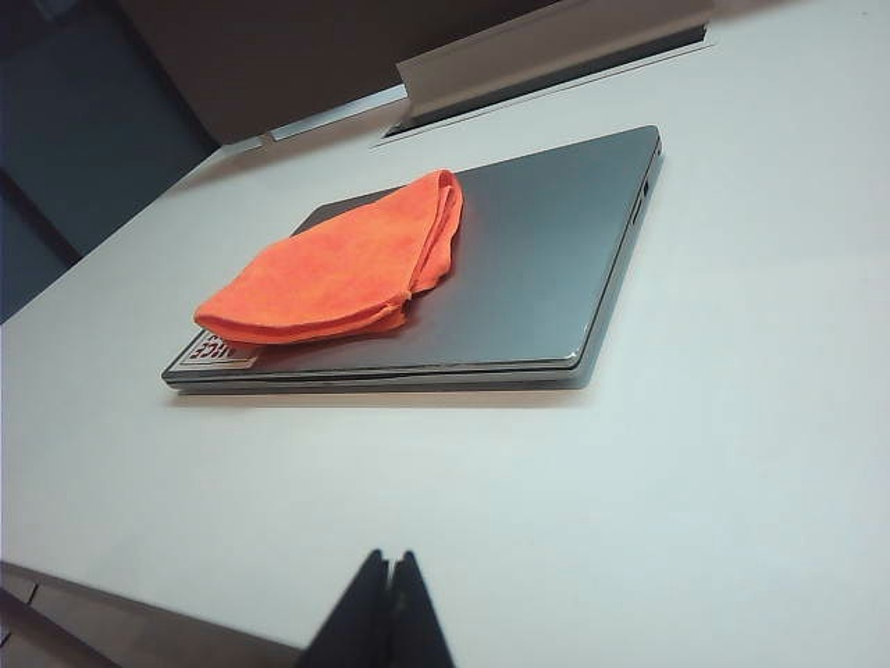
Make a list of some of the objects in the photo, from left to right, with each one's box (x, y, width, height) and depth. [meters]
gray laptop: [163, 127, 498, 267], 0.370 m
orange cloth: [195, 170, 268, 174], 0.413 m

